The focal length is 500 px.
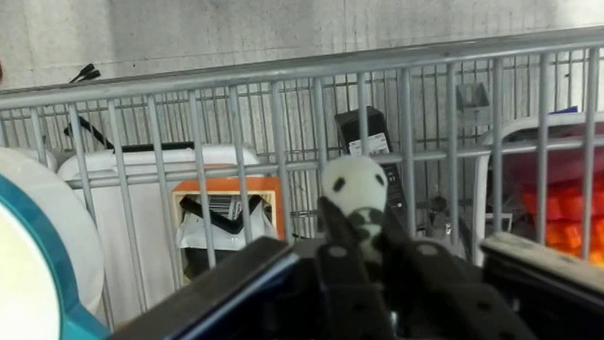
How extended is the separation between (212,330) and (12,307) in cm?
18.4

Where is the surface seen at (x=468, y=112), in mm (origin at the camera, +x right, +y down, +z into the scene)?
(261, -90, 803)

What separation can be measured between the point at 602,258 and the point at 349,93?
434 millimetres

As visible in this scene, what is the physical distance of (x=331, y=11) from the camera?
0.90 meters

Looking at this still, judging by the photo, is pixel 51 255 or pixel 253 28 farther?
pixel 253 28

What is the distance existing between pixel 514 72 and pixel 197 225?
1.853ft

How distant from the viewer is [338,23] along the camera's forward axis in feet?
2.96

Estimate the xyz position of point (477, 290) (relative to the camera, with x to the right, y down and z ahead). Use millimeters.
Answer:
(38, 26, 109)

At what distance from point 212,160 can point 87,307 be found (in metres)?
0.45

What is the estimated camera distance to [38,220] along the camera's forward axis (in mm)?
194

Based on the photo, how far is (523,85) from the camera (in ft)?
2.74

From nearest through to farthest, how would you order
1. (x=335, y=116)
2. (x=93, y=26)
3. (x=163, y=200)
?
(x=163, y=200) < (x=335, y=116) < (x=93, y=26)

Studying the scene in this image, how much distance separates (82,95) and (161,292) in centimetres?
52.5

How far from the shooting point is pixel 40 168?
0.23m

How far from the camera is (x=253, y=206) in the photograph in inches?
24.06

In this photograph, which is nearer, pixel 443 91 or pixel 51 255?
pixel 51 255

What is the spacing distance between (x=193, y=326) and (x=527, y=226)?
0.65 metres

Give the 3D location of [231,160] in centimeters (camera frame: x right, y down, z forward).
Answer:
(-9.4, -1.2, 65.5)

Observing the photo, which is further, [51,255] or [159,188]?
[159,188]

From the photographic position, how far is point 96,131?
37.64 inches

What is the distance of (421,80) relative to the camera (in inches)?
32.58

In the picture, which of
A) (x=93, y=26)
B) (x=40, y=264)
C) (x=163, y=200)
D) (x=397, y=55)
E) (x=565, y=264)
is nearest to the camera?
(x=565, y=264)

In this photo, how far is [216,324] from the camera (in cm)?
9.9
